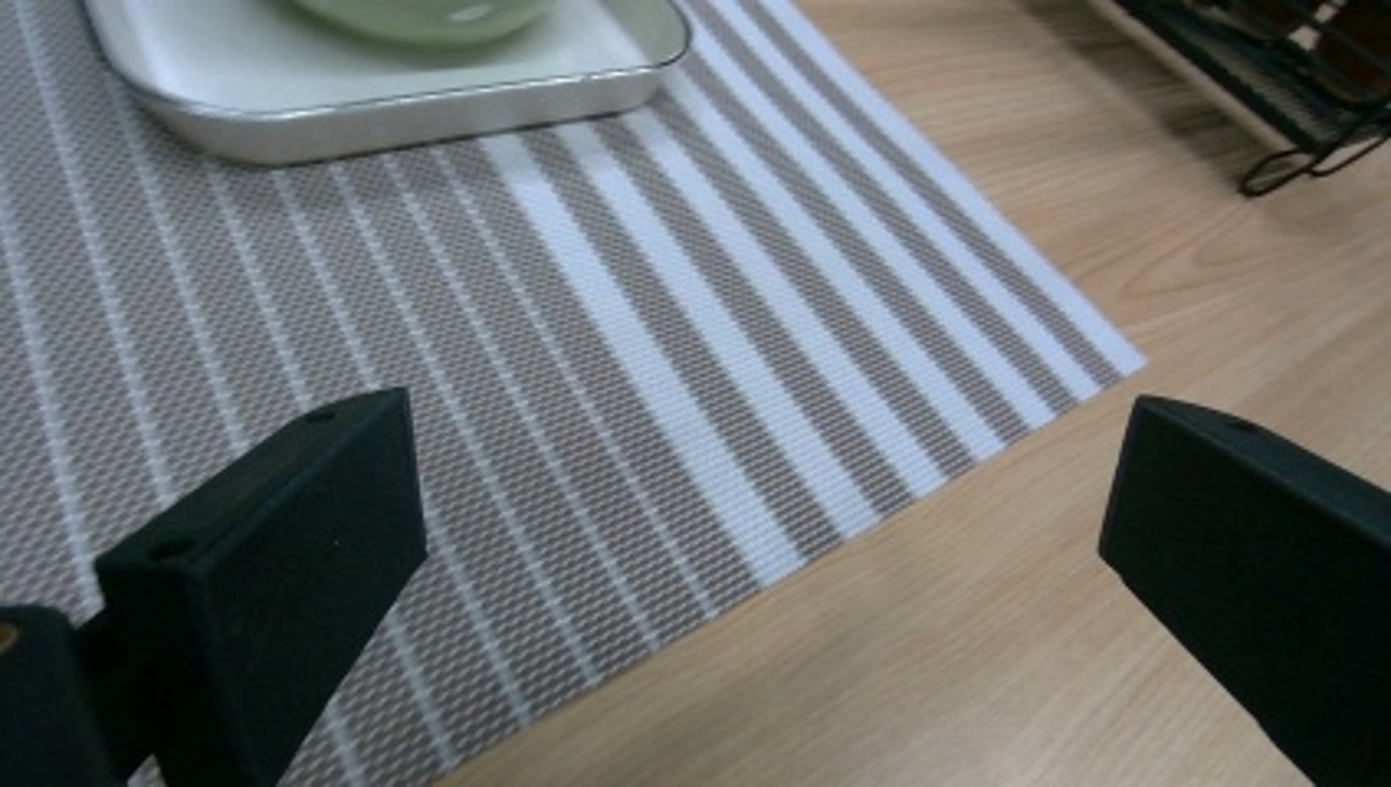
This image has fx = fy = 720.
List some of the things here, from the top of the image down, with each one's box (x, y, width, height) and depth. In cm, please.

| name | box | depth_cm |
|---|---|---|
| gray striped placemat | [0, 0, 1142, 784] | 16.8 |
| white metal tray | [85, 0, 607, 164] | 18.2 |
| black wire rack | [1119, 0, 272, 197] | 30.1 |

